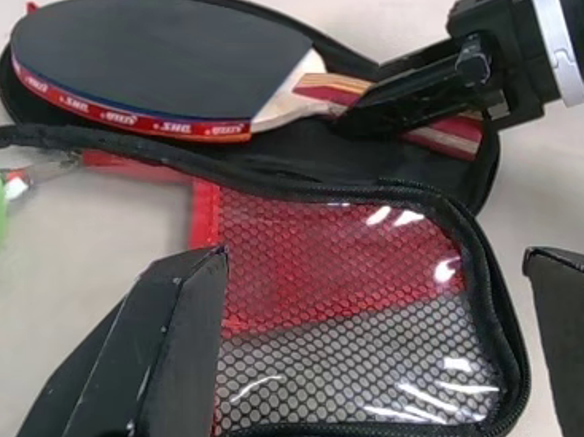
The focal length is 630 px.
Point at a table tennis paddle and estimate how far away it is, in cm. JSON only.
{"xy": [244, 91], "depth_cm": 31.9}
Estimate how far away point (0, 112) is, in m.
0.338
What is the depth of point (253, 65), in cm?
34.1
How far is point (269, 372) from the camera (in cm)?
21.0
